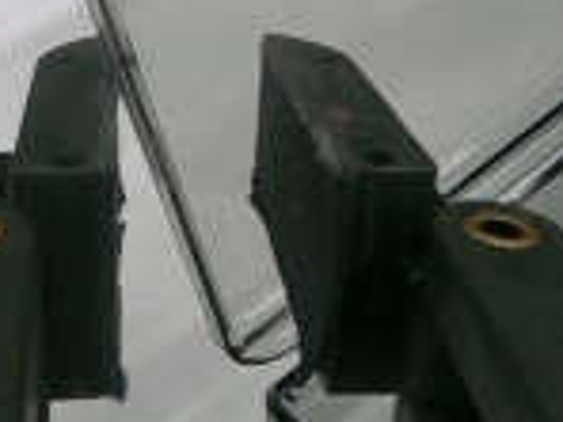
Question: Pick the nearer of the point at (77, 408) and the point at (165, 241).
Answer: the point at (77, 408)

Question: Pick the nearer of the point at (28, 32) and the point at (393, 203).
Answer: the point at (393, 203)

Question: Pick the nearer of the point at (359, 275) and the point at (169, 233).
Answer: the point at (359, 275)

